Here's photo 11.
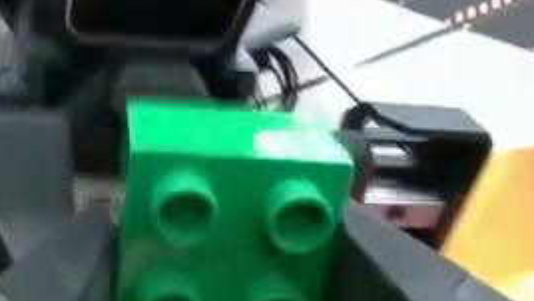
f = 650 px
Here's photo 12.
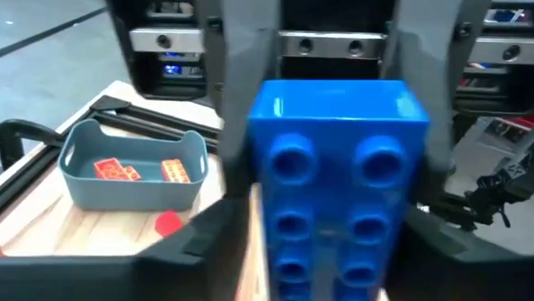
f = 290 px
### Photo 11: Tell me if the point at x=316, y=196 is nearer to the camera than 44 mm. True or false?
false

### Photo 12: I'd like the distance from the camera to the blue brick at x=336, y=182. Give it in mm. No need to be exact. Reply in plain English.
It's roughly 57 mm from the lens.

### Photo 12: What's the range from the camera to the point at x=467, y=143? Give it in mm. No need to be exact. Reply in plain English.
About 3025 mm from the camera.

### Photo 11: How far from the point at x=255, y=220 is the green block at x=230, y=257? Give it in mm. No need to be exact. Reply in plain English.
About 6 mm.

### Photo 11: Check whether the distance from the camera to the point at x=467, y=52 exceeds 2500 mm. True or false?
true

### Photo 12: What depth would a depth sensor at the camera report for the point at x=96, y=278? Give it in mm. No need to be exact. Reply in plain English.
About 37 mm from the camera.

